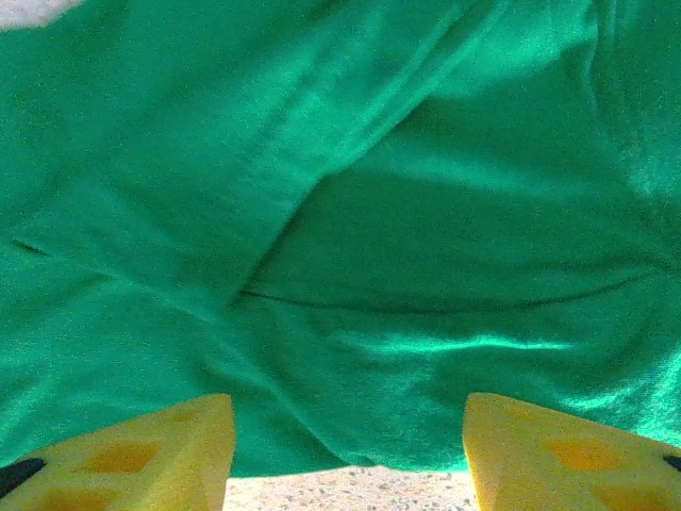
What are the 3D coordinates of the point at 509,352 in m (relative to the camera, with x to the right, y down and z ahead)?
(0.057, 0.032, 0.141)

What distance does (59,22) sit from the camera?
0.488 feet

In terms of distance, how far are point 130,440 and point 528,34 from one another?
14.5 centimetres

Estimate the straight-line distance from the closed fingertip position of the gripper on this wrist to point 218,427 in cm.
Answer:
2.8

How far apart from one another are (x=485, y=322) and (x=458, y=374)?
0.071 feet

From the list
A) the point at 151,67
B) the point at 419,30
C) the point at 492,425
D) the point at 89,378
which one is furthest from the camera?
the point at 89,378

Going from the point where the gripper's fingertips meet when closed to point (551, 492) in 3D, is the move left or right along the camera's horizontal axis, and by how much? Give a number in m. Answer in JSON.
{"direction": "right", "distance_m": 0.027}

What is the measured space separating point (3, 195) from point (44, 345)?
0.207 ft

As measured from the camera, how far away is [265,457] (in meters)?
0.163

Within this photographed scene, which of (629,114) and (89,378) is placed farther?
(89,378)

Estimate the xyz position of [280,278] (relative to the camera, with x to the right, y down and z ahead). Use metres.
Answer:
(-0.023, 0.007, 0.152)

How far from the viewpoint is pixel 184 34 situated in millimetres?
138

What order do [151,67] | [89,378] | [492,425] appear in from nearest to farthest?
[492,425]
[151,67]
[89,378]

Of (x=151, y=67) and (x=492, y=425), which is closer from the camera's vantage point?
(x=492, y=425)

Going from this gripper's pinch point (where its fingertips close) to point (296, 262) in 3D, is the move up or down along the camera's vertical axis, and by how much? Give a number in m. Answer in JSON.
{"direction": "up", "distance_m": 0.034}

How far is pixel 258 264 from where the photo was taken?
0.151 metres

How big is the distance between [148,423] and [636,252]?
0.144m

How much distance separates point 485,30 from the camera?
4.86 inches

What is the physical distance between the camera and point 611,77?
0.408 ft

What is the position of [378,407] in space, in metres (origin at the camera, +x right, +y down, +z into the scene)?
(0.013, 0.053, 0.149)

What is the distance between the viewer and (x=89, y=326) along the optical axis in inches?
6.54

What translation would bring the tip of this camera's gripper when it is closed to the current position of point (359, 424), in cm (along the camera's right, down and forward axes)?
(0.5, 2.4, 5.6)

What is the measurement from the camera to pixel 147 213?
0.152 meters

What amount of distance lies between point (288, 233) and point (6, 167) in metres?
0.119

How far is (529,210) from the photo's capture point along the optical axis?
0.134 m

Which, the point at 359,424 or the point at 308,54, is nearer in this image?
the point at 308,54

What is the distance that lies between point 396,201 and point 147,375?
0.388 ft
